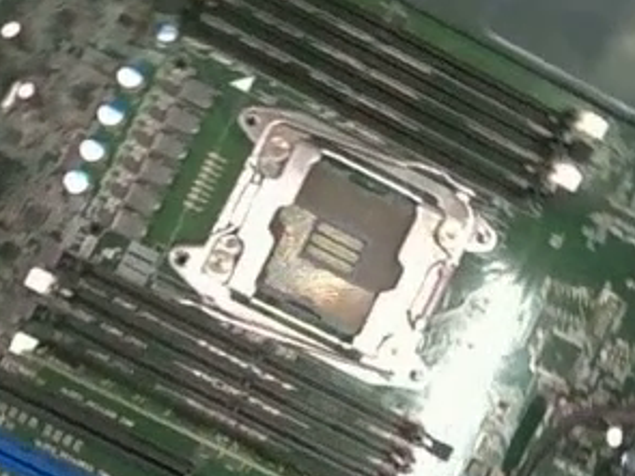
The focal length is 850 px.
**please estimate depth for point <511, 143>
Answer in centimetres. Tell me briefly.**
31.7 cm or so.

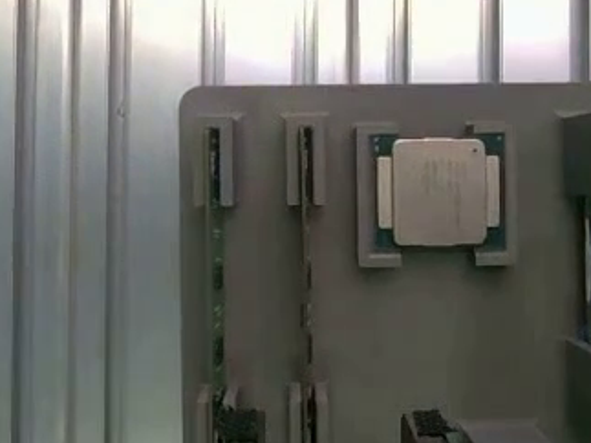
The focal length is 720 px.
**please estimate depth for point <39, 277>
Answer in centimetres. Tell me briefly.**
30.9 cm or so.

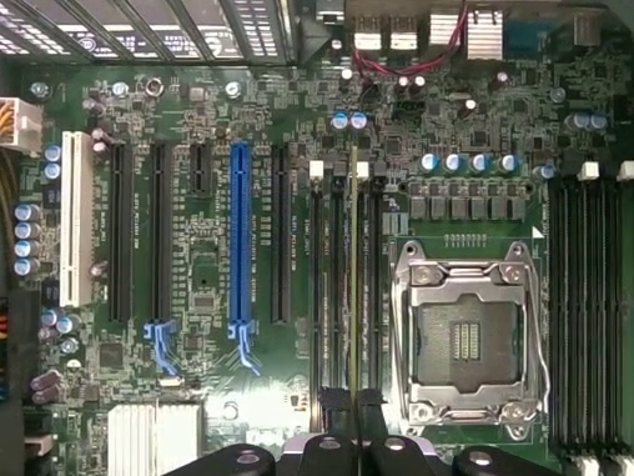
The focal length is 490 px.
**please estimate depth for point <78, 158>
Answer in centimetres. Tell me briefly.**
24.2 cm or so.

